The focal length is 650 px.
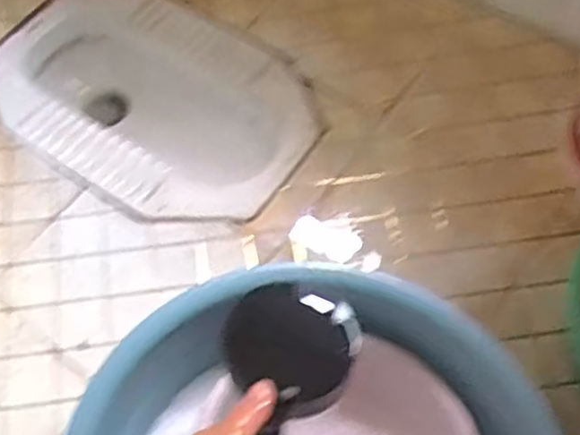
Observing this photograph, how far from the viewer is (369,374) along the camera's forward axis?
79.9 centimetres

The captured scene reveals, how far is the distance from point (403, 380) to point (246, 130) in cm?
54.7

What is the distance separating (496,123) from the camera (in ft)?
3.623

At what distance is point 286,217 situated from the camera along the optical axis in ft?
3.236

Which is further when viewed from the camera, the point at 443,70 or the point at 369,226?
the point at 443,70

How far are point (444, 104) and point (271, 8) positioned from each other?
36.6 centimetres

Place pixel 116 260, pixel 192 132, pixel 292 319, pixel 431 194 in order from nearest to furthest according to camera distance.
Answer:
1. pixel 292 319
2. pixel 116 260
3. pixel 431 194
4. pixel 192 132

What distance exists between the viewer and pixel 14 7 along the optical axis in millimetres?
1242

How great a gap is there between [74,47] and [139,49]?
0.117 m

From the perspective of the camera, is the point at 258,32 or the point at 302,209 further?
the point at 258,32

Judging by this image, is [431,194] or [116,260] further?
[431,194]

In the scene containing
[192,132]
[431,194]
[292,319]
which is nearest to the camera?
[292,319]

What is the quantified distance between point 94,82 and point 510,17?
76.1cm

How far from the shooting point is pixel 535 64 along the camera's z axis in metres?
1.164

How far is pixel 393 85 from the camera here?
1.150 m

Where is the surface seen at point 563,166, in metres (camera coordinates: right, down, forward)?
(0.415, -0.075, 1.048)

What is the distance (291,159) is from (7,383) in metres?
0.545

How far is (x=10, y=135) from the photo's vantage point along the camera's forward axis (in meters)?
1.056

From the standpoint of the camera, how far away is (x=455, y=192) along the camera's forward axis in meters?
1.041

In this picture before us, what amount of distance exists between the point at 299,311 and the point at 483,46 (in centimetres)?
73.8

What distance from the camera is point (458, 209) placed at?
1.026 metres

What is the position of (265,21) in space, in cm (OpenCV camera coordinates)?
(-4.5, -35.5, 121.3)

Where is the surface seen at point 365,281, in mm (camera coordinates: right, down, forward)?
(76, 65, 670)
